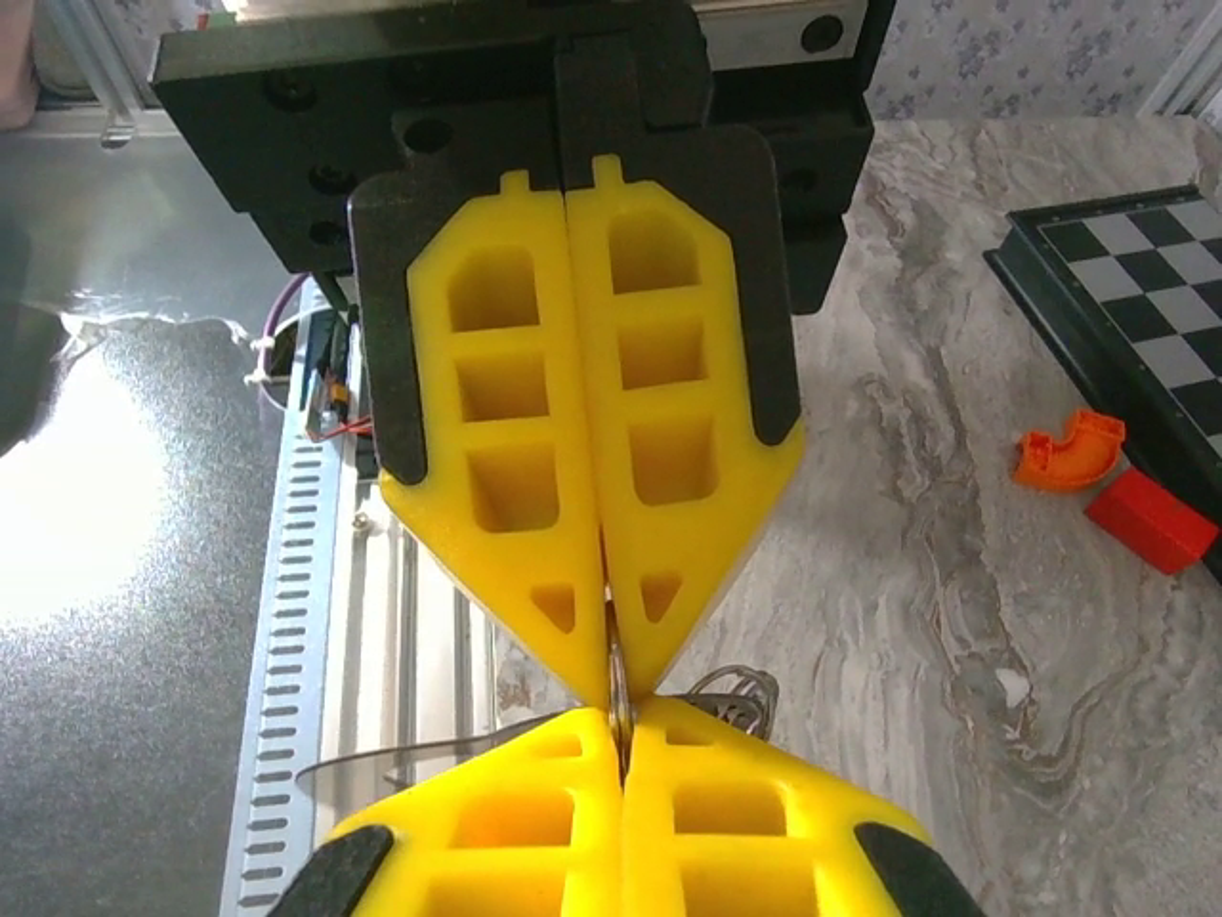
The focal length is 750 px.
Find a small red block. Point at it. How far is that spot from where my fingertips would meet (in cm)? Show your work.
Where the fingertips would meet: at (622, 742), depth ~ 9.3 cm
Small red block: at (1142, 516), depth ~ 45.2 cm
Forward = object depth - fingertip depth = 45.2 - 9.3 = 35.9 cm
Right of the fingertips ~ 32.2 cm
Down from the fingertips ~ 0.0 cm
Total distance = sqrt(forward**2 + right**2 + down**2) = sqrt(35.9**2 + 32.2**2 + 0.0**2) = 48.2 cm
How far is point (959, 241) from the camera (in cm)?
61.6
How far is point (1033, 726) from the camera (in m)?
0.410
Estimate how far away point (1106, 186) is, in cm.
66.7
